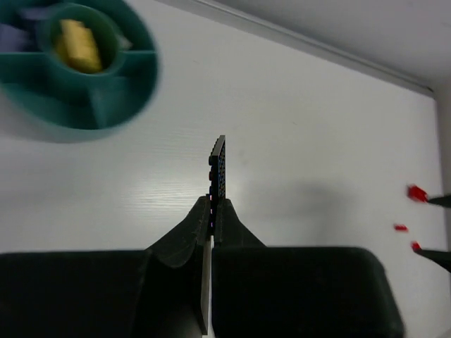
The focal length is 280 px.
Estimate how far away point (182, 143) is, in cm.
40.1
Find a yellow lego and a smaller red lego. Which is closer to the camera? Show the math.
Yellow lego: pixel (80, 45), depth ~ 23.2 cm
Smaller red lego: pixel (416, 193), depth ~ 72.2 cm
Compare the depths: 23.2 < 72.2
Closer to the camera: yellow lego
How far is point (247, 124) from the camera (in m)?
0.47
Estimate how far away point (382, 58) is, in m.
0.69
